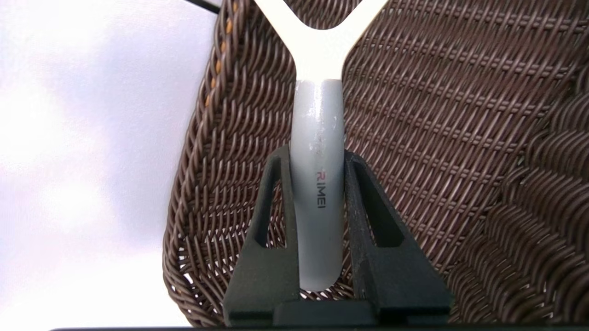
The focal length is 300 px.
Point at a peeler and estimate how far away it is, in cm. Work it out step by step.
Pixel: (319, 124)
Edge pixels: (320, 30), (320, 290)
Size in the image = 290 − 30 = 260 px
Actual size ≈ 12.4 cm
Depth = focal length × actual size ÷ size in the image = 300 × 12.4 ÷ 260 = 14.3 cm
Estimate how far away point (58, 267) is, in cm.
18.1
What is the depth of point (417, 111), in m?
0.197
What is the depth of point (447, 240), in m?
0.190
